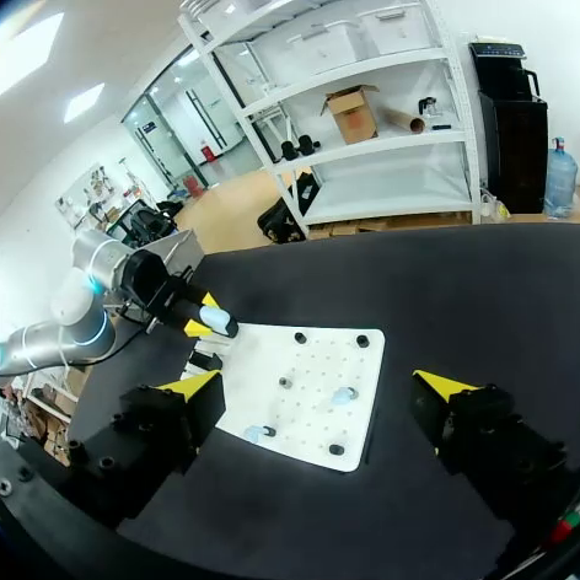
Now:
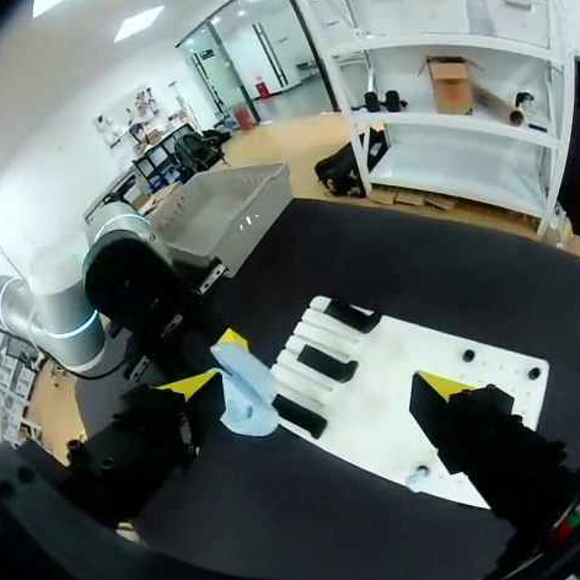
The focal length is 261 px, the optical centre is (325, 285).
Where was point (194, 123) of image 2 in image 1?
[148, 197]
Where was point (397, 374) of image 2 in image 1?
[254, 363]
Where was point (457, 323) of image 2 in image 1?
[300, 318]
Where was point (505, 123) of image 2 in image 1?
[409, 133]
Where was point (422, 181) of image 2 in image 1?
[352, 211]
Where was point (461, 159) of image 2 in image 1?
[386, 179]
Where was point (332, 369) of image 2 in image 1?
[209, 365]
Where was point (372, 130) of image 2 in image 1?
[303, 175]
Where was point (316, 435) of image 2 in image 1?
hidden
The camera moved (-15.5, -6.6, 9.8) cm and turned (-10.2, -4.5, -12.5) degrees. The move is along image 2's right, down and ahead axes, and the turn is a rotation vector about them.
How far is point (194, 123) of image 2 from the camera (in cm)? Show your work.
In image 1: (148, 197)
Lens distortion: too large to triangulate
Depth by eye ≈ 317.0 cm
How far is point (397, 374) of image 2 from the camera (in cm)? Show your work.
In image 1: (254, 363)
Lens distortion: too large to triangulate
Depth by eye ≈ 24.6 cm
